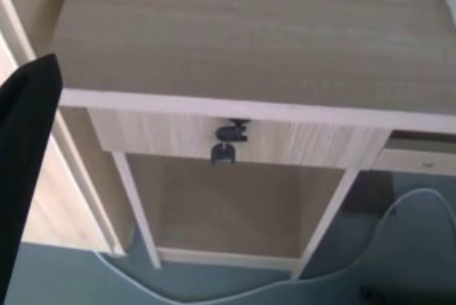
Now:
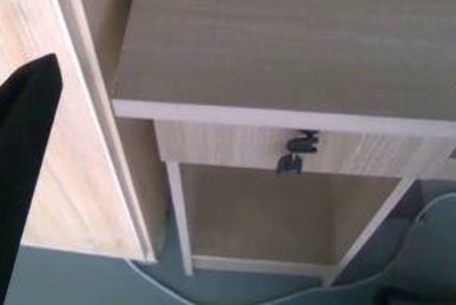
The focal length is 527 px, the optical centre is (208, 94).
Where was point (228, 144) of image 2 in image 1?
[164, 133]
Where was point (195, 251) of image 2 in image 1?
[159, 243]
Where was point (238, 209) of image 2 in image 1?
[204, 203]
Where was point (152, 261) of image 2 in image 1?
[120, 253]
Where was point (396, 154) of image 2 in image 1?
[331, 143]
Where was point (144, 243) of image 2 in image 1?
[109, 235]
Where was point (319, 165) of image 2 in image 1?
[258, 155]
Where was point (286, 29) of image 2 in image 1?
[217, 19]
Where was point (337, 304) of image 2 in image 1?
[303, 297]
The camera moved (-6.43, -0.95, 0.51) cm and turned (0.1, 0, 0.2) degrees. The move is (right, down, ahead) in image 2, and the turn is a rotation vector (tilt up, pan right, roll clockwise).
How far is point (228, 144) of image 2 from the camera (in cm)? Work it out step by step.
In image 1: (164, 133)
Lens distortion: small
With the camera's turn undone = (164, 133) rotated by (-0.1, 0, -0.2) degrees = (164, 134)
Disparity in x = 164 − 228 = -64 px
Pixels from centre = 164 − 208 = -44 px
Depth = (focal length × move right − pixels from centre × move ahead) / disparity = (527 × (-6.43) − (-44) × 0.51) / (-64) = (-3388.61 − (-22.44)) / (-64) = -3366.17 / (-64) = 52.6 cm
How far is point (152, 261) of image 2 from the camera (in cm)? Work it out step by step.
In image 1: (120, 253)
Lens distortion: small
With the camera's turn undone = (120, 253) rotated by (-0.1, 0, -0.2) degrees = (121, 254)
Disparity in x = 121 − 152 = -31 px
Pixels from centre = 121 − 208 = -87 px
Depth = (focal length × move right − pixels from centre × move ahead) / disparity = (527 × (-6.43) − (-87) × 0.51) / (-31) = (-3388.61 − (-44.37)) / (-31) = -3344.24 / (-31) = 107.9 cm
